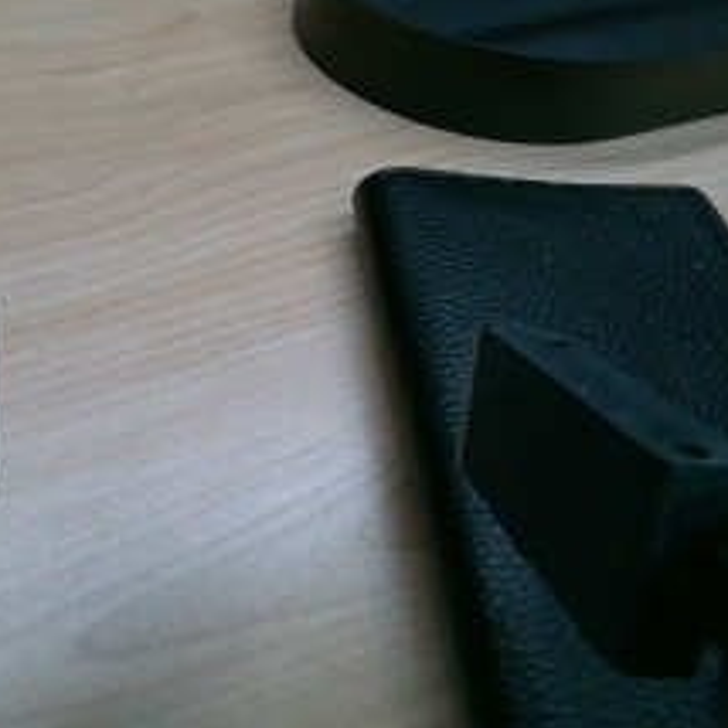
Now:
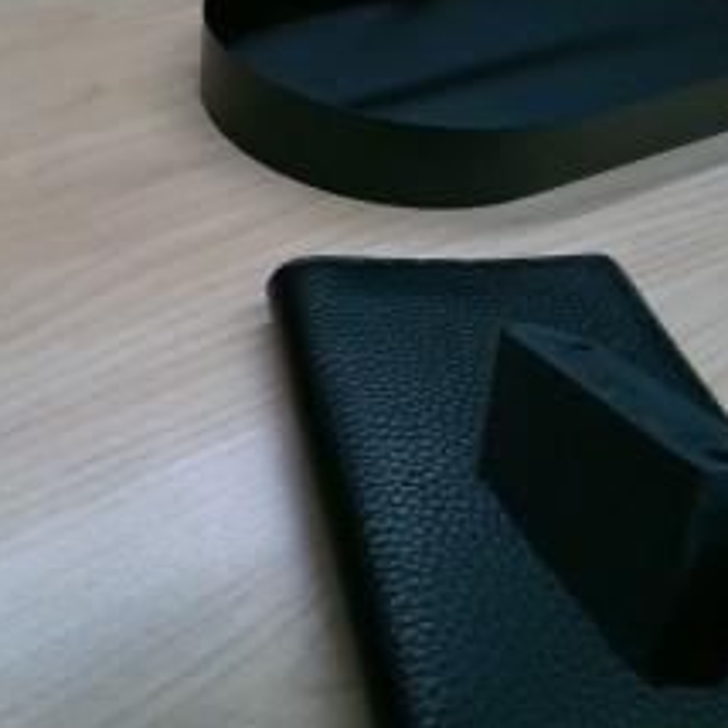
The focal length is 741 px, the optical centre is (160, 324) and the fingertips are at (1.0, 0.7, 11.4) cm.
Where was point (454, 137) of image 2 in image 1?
[549, 68]
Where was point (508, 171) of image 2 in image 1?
[601, 110]
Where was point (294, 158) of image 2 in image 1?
[383, 86]
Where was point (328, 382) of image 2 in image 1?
[411, 276]
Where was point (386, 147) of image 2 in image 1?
[477, 78]
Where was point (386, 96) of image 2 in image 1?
[481, 34]
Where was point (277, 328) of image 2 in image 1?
[362, 235]
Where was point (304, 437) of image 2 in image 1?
[386, 330]
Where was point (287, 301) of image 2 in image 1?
[373, 208]
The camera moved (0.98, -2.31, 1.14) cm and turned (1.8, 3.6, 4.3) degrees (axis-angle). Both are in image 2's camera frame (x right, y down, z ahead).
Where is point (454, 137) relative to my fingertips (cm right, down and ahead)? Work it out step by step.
In image 1: (549, 68)
Lens distortion: small
Corrected for the turn = (549, 68) rotated by (-1.8, -3.6, -4.3) degrees = (469, 75)
Disparity in y = 75 - 137 = -62 px
Pixels from centre = 75 - 324 = -249 px
Depth = (focal length * move down - pixels from centre * move ahead) / disparity = (741 * (-2.31) - (-249) * 1.14) / (-62) = (-1711.71 - (-283.86)) / (-62) = -1427.85 / (-62) = 23.0 cm
Right of the camera = (x - centre x) * depth / focal length = (454 - 160) * 23.0 / 741 = 9.1 cm
Down from the camera = (y - centre y) * depth / focal length = (137 - 324) * 23.0 / 741 = -5.8 cm
From the fingertips = (right, down, depth) - fingertips = (9.1, -5.8, 23.0) - (1.0, 0.7, 11.4) = (8.1, -6.5, 11.6) cm
If I closed now, would that point be between the fingertips? no
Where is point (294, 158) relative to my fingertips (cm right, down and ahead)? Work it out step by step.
In image 1: (383, 86)
Lens distortion: small
Corrected for the turn = (383, 86) rotated by (-1.8, -3.6, -4.3) degrees = (314, 101)
Disparity in y = 101 - 158 = -57 px
Pixels from centre = 101 - 324 = -223 px
Depth = (focal length * move down - pixels from centre * move ahead) / disparity = (741 * (-2.31) - (-223) * 1.14) / (-57) = (-1711.71 - (-254.22)) / (-57) = -1457.49 / (-57) = 25.6 cm
Right of the camera = (x - centre x) * depth / focal length = (294 - 160) * 25.6 / 741 = 4.6 cm
Down from the camera = (y - centre y) * depth / focal length = (158 - 324) * 25.6 / 741 = -5.7 cm
From the fingertips = (right, down, depth) - fingertips = (4.6, -5.7, 25.6) - (1.0, 0.7, 11.4) = (3.6, -6.4, 14.2) cm
If I closed now, would that point be between the fingertips? no
